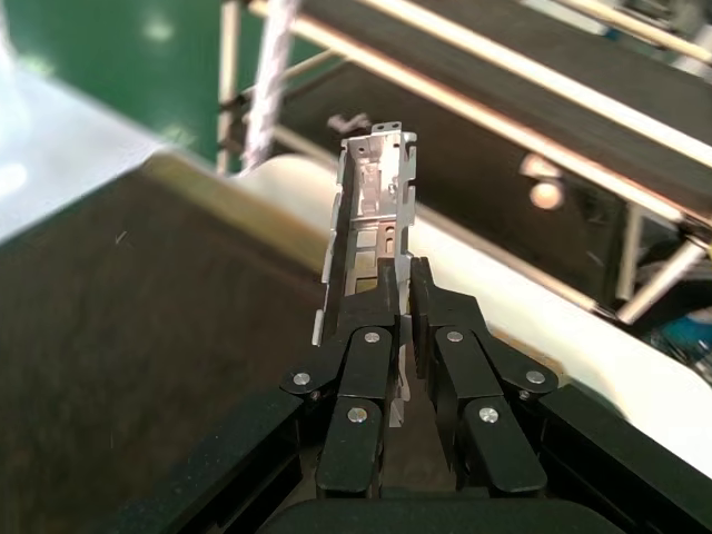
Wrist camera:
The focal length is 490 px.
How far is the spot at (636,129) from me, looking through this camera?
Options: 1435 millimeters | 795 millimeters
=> 795 millimeters
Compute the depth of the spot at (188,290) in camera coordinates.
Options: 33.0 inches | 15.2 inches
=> 15.2 inches
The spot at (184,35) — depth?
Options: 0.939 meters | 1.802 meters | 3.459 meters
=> 1.802 meters
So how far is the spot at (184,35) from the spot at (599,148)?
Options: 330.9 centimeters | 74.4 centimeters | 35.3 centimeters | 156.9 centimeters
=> 156.9 centimeters
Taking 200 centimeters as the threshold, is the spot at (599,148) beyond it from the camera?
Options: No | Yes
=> No
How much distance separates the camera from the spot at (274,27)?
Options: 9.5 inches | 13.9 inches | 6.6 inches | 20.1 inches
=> 20.1 inches
